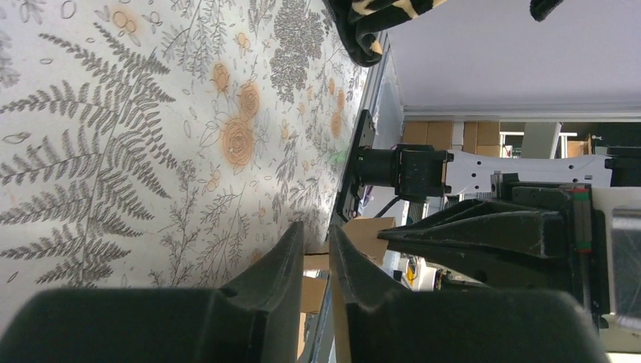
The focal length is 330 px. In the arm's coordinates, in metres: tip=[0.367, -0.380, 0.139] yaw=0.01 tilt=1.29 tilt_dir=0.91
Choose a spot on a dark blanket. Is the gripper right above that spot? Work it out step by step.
Dark blanket: pixel (363, 17)
Where the gripper would land: (135, 212)
Error right in the picture ≈ 0.283 m
Error up in the picture ≈ 0.235 m
Picture right, in the arm's axes = (cos(yaw), sin(yaw)) = (cos(0.01), sin(0.01)) = (1.000, 0.010)
Picture up, in the arm's axes = (-sin(yaw), cos(yaw)) = (-0.010, 1.000)
Move = error right * picture right + error up * picture up = 0.283 * (1.000, 0.010) + 0.235 * (-0.010, 1.000) = (0.281, 0.238) m
New position = tip + move = (0.367, -0.380) + (0.281, 0.238) = (0.648, -0.142) m
Length of the move = sqrt(0.281^2 + 0.238^2) = 0.368 m
Lined up (within 0.02 m)? 0.368 >= 0.02, so no
